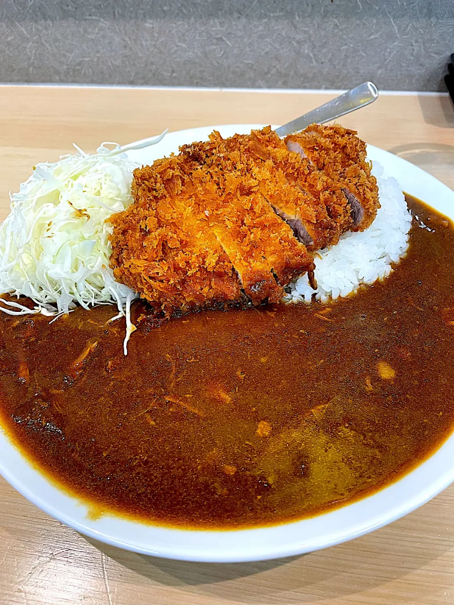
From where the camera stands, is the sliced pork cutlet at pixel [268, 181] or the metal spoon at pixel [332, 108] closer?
the sliced pork cutlet
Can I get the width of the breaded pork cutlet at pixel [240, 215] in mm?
approximately 95 mm
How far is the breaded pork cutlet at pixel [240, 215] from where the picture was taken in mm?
approximately 347 mm
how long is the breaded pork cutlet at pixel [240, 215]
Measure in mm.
approximately 148 mm
